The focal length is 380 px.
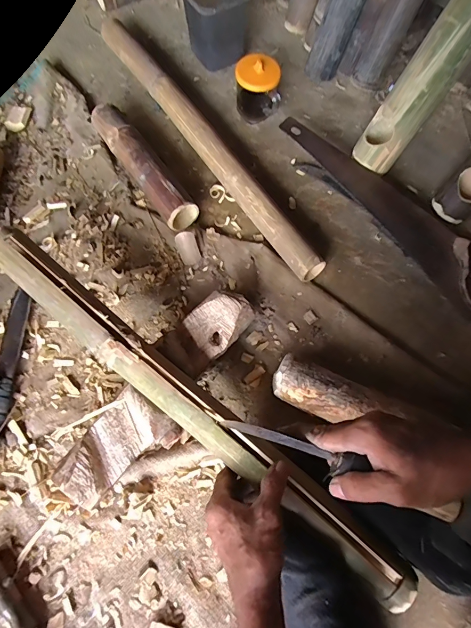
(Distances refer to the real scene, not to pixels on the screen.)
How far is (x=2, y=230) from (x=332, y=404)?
0.48 metres

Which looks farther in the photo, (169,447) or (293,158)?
(293,158)

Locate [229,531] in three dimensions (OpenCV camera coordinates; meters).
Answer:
(-0.006, 0.219, 0.379)

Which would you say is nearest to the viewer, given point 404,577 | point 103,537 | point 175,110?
point 404,577

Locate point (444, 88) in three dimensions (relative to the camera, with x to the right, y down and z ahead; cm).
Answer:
(30.2, -32.6, 54.3)

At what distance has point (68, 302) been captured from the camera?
46.4 cm

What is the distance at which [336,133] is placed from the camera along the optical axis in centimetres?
72.4

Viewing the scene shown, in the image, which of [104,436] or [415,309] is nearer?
[104,436]

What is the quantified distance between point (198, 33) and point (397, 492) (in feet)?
2.60

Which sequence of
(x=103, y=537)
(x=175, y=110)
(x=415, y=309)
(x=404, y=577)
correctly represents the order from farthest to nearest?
1. (x=175, y=110)
2. (x=415, y=309)
3. (x=103, y=537)
4. (x=404, y=577)

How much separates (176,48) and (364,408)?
78.0cm

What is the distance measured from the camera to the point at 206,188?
668 mm

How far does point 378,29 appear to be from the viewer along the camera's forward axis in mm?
648

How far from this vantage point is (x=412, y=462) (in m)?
0.32

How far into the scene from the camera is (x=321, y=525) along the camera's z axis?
1.396 ft

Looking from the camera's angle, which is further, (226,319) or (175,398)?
(226,319)

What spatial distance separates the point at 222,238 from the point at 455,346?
39.9 cm

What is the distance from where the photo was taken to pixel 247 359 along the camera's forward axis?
55.9 cm

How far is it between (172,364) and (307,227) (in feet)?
1.12

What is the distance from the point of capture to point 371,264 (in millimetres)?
623

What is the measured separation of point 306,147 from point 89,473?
59.4 centimetres

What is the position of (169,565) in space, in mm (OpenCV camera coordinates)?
(-81, 309, 461)

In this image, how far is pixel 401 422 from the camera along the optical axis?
1.127 ft
